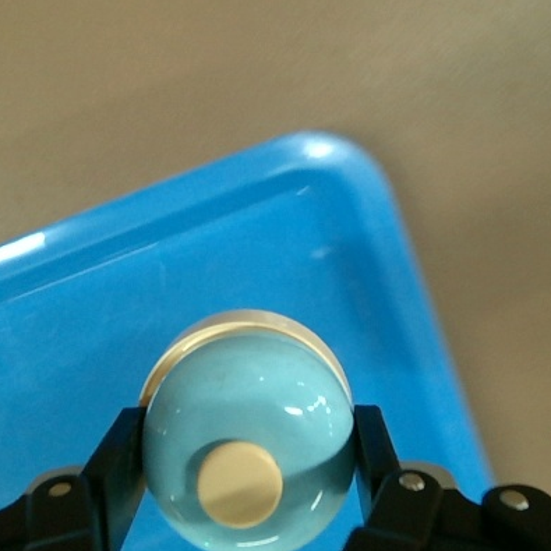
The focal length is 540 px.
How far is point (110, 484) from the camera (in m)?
0.121
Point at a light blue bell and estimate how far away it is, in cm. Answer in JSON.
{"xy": [246, 449], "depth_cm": 12.4}
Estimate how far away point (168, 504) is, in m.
0.133
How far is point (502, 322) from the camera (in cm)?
27.1
